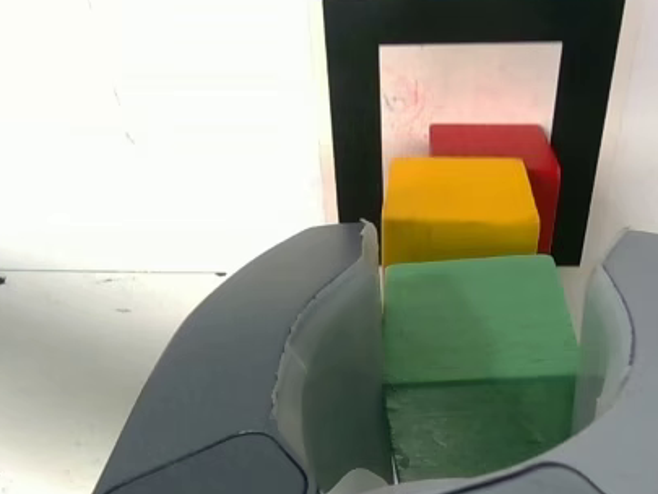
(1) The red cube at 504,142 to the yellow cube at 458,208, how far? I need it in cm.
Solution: Approximately 6.3 centimetres.
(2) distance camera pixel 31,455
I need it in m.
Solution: Approximately 0.355 metres.
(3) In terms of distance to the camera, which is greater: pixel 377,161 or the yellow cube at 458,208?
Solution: Pixel 377,161.
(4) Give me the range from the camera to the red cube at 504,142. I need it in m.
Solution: Approximately 0.215 metres.
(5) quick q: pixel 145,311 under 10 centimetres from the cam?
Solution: Nope.
